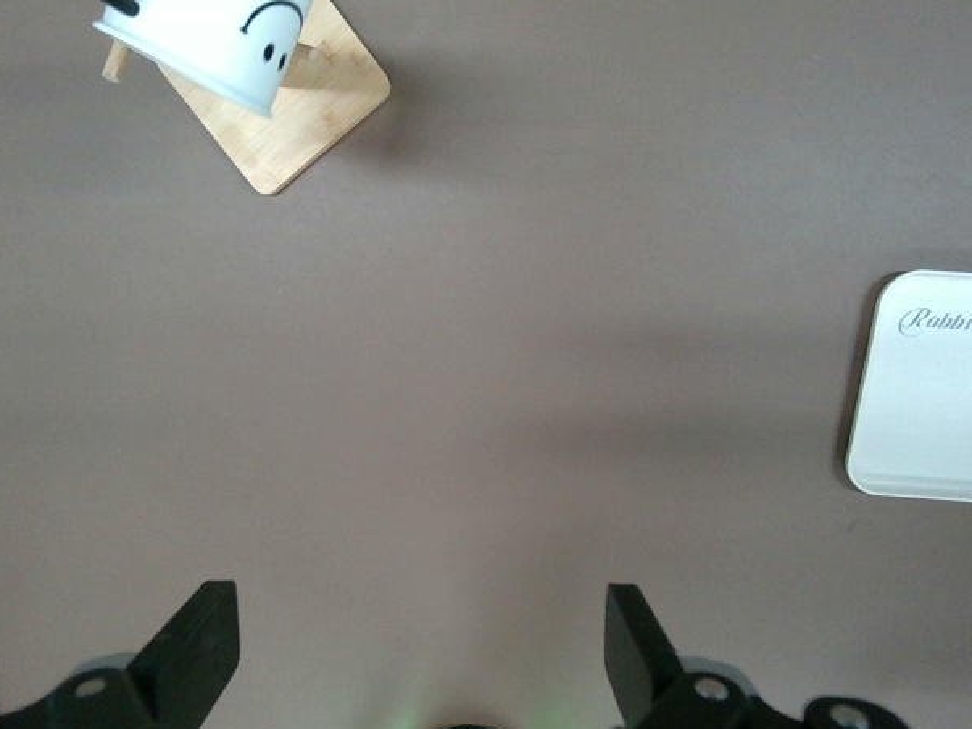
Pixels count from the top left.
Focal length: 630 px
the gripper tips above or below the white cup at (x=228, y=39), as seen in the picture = below
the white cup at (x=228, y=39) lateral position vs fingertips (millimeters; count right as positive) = -107
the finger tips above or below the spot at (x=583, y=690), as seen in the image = above
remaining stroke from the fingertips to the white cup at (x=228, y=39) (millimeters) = 166
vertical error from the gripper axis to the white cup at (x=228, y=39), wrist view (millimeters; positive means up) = 220
